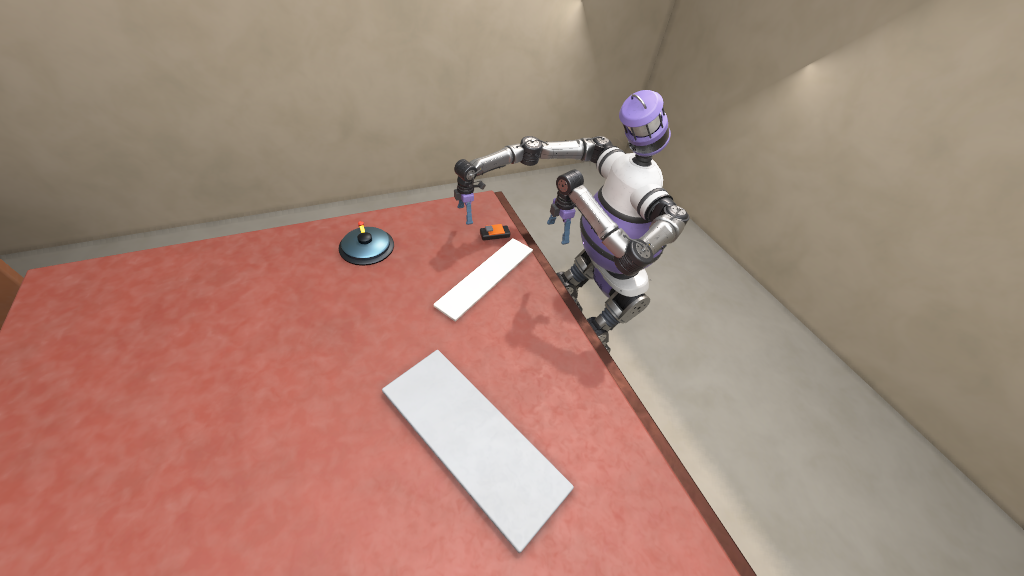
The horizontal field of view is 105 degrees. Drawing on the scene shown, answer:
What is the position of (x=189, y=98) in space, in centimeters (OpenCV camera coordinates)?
(-187.4, -110.1, 230.7)

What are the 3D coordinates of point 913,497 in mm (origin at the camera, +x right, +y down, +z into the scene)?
(2057, 1073, 2034)

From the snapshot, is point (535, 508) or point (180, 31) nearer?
point (535, 508)

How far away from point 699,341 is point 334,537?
2307 millimetres

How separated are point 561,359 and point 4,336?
1.773 meters

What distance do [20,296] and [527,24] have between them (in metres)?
2.933

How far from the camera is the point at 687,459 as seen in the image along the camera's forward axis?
2.053 meters

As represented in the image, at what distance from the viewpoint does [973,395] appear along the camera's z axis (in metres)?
2.032

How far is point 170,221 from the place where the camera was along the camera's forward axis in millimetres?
2756

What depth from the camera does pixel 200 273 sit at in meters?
1.483

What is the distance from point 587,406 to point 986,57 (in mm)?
2330

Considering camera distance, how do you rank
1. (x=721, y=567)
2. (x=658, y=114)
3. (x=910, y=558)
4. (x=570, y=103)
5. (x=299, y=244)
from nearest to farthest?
(x=721, y=567) < (x=658, y=114) < (x=299, y=244) < (x=910, y=558) < (x=570, y=103)

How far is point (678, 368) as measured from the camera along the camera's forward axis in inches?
95.16

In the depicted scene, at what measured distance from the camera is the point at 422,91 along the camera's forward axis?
9.194 feet

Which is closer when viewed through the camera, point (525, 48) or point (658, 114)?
point (658, 114)

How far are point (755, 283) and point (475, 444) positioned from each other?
8.903ft

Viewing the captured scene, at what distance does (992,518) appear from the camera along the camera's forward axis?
6.569ft

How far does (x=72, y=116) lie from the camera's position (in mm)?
2161

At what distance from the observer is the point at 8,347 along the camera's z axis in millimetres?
1224

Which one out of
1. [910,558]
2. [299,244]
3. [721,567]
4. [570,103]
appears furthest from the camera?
[570,103]

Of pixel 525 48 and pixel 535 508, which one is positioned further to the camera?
pixel 525 48

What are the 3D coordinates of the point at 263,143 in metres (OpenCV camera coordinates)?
(-1.649, -0.959, 2.635)

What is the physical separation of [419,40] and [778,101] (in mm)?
2346
